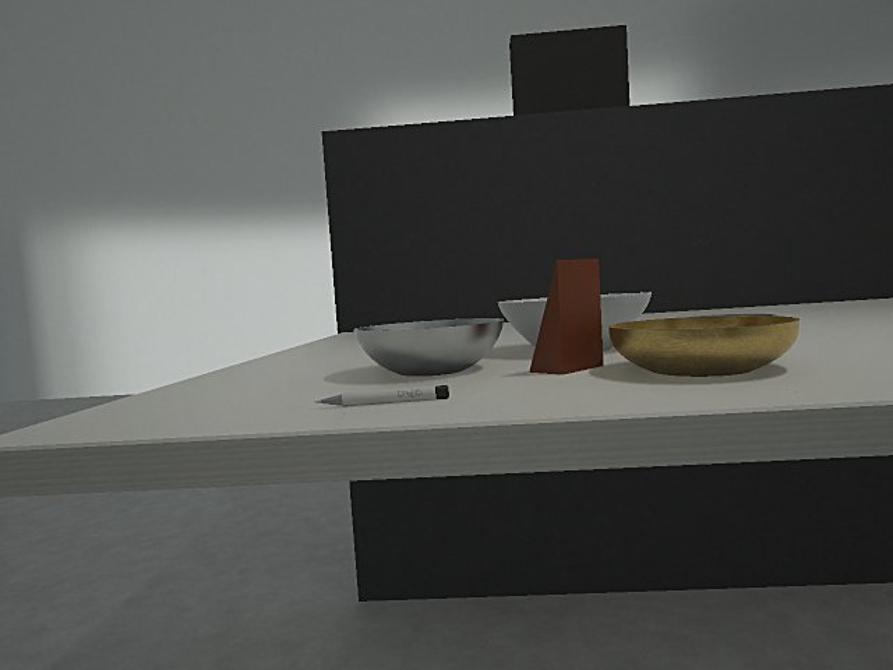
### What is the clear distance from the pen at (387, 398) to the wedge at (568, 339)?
12 cm

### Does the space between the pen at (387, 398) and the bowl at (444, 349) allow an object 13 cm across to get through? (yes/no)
no

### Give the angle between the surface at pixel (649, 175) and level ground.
90°

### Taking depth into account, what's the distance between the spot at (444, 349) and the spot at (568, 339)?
10 cm

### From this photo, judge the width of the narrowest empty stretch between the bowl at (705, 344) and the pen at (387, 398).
14 cm

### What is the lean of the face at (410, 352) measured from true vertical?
34°

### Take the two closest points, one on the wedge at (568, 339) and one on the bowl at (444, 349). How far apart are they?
4 cm

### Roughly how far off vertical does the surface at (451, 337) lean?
21°

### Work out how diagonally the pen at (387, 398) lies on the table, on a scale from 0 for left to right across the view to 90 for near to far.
4°

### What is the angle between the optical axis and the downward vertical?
86°

